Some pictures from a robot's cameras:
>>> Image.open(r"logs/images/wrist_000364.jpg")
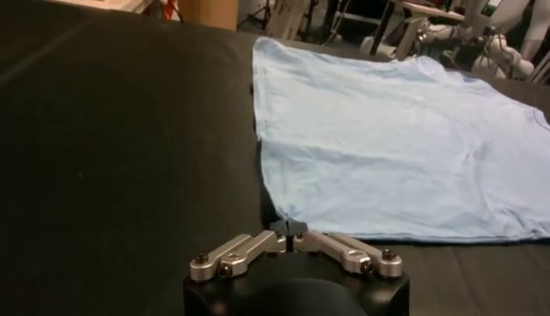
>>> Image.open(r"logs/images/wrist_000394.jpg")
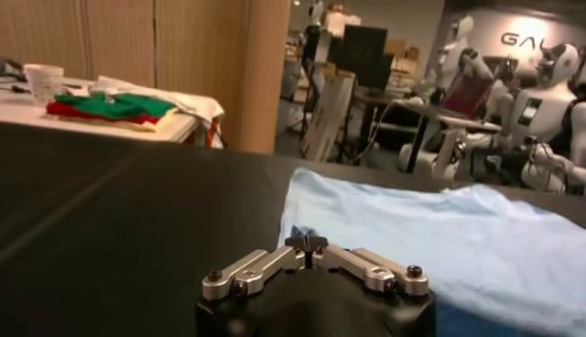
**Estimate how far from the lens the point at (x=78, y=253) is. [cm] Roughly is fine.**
roughly 31 centimetres

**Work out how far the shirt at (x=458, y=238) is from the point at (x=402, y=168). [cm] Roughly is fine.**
roughly 285 centimetres

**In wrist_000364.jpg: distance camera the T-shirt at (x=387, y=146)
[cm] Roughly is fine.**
roughly 36 centimetres

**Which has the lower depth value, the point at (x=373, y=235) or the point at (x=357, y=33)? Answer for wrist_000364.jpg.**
the point at (x=373, y=235)

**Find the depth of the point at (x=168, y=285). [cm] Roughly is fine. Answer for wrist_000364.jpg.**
roughly 19 centimetres

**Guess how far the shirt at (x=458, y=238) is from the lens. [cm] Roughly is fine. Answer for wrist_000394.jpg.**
roughly 45 centimetres

